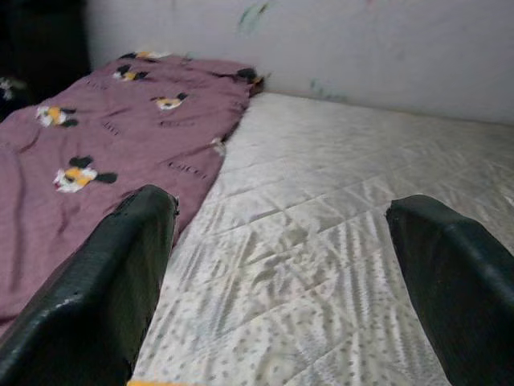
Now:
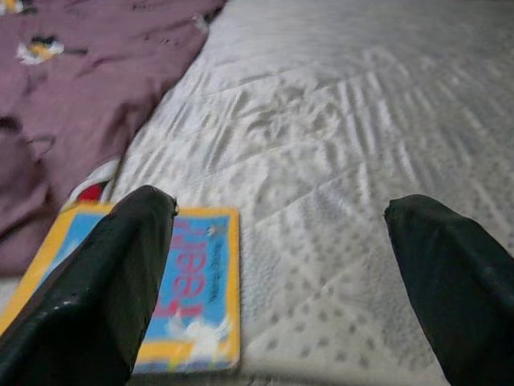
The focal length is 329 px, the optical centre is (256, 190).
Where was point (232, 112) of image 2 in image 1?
[241, 258]
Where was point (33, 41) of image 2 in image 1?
[70, 163]
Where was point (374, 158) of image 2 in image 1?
[367, 326]
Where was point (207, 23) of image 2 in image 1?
[224, 143]
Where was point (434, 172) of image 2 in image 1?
[421, 348]
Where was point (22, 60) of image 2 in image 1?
[60, 187]
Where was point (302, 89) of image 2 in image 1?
[306, 231]
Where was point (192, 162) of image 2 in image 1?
[201, 320]
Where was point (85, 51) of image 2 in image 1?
[115, 177]
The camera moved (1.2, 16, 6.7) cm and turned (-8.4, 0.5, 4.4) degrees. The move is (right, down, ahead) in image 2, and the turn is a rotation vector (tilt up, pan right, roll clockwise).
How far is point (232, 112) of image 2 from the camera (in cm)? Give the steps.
Match in image 1: (241, 258)
Lens distortion: small
Corrected for the turn = (241, 258) rotated by (8.4, -0.5, -4.4) degrees = (242, 210)
Parallax in y = 210 - 112 = 98 px
Pixels from centre = 210 - 190 = 20 px
Depth = (focal length * move down - pixels from centre * move ahead) / parallax = (329 * 16 - 20 * 6.7) / 98 = (5264 - 134) / 98 = 5130 / 98 = 52.3 cm
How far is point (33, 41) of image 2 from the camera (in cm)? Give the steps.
Match in image 1: (70, 163)
Lens distortion: small
Corrected for the turn = (70, 163) rotated by (8.4, -0.5, -4.4) degrees = (59, 128)
Parallax in y = 128 - 41 = 87 px
Pixels from centre = 128 - 190 = -62 px
Depth = (focal length * move down - pixels from centre * move ahead) / parallax = (329 * 16 - (-62) * 6.7) / 87 = (5264 - (-415.4)) / 87 = 5679.4 / 87 = 65.3 cm
